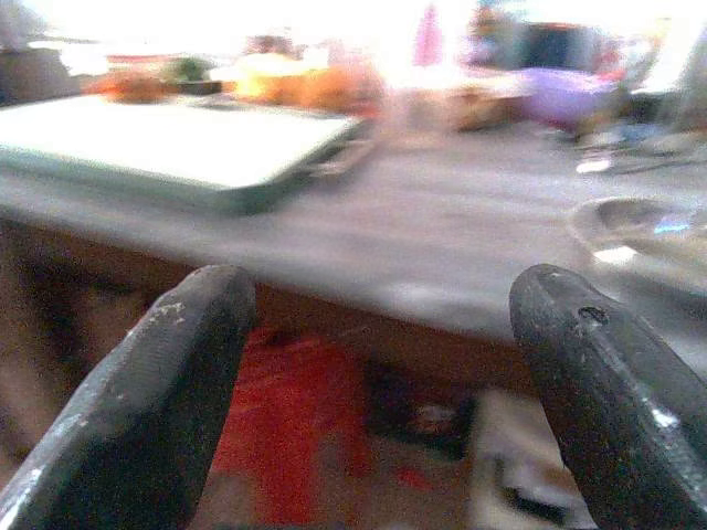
The camera depth at the surface at (57, 424) is 56 mm.
The estimated depth of the surface at (94, 52) from the camera is 562 mm.
Measured point to point, the surface at (376, 149) and the surface at (539, 284) are 455 mm apart.
distance from the surface at (476, 178) to the surface at (57, 424) is roughly 453 mm
Along the camera's viewing axis, the surface at (476, 178) is 464 mm out.
From the lens, the surface at (315, 192) is about 389 mm away.
The photo places the surface at (539, 284) at a depth of 90 mm.
Comparing the surface at (376, 149) and the surface at (201, 224), the more distant object is the surface at (376, 149).
